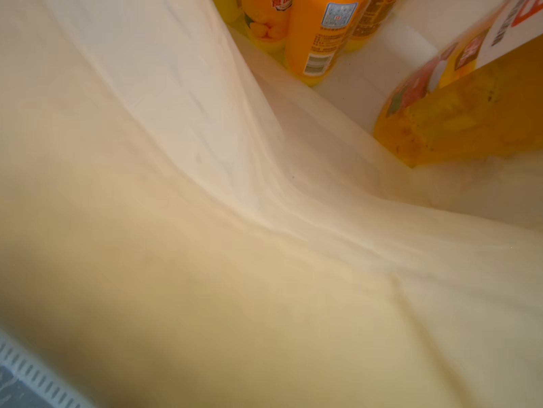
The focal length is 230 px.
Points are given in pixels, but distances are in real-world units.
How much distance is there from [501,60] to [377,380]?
0.512 feet

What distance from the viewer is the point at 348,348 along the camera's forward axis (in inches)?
3.58

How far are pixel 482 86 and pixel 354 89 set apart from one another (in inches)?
5.23

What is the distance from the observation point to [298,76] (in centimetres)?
23.7

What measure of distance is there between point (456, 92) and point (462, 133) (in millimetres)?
31

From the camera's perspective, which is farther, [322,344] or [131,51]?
[322,344]

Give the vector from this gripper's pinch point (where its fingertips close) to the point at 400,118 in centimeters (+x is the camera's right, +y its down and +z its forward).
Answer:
(12.3, -12.2, 12.0)

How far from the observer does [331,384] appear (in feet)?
0.270

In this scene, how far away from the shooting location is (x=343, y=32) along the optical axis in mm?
167

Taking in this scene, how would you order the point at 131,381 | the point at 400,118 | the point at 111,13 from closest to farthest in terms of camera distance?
the point at 111,13, the point at 131,381, the point at 400,118

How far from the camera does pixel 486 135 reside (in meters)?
0.162

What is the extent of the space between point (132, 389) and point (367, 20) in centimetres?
28.1

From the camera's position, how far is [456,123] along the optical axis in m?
0.171

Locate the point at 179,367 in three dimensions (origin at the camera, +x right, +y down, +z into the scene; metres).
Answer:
(-0.031, 0.051, 0.075)

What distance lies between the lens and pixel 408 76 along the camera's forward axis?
0.259 metres

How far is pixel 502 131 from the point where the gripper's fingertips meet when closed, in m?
0.183

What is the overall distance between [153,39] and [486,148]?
0.693ft

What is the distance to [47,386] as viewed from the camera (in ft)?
0.893

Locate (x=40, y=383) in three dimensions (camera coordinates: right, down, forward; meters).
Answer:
(-0.301, 0.217, 0.271)

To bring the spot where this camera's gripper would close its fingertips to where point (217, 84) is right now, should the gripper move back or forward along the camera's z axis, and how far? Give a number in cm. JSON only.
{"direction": "back", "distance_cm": 3.9}

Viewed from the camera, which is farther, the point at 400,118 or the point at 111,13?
the point at 400,118

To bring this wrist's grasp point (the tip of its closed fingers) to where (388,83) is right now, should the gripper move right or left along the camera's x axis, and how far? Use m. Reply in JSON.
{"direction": "right", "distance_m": 0.133}

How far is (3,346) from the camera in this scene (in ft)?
0.871

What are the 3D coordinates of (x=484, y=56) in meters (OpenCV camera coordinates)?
(0.117, -0.076, 0.136)

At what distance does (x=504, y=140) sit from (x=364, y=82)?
0.465 ft

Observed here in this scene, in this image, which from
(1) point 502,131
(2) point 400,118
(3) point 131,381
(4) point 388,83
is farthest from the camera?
(4) point 388,83

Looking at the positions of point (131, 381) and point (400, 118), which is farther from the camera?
point (400, 118)
